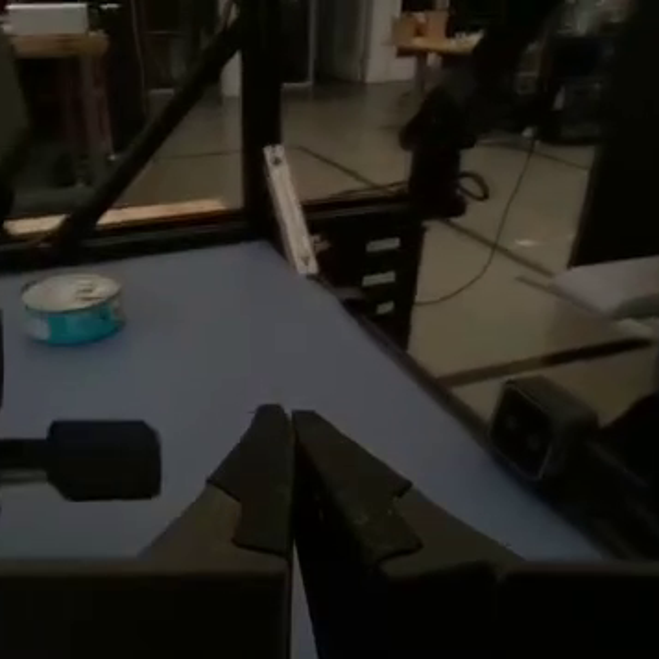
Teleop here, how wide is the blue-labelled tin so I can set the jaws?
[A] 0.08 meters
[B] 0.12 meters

[A]

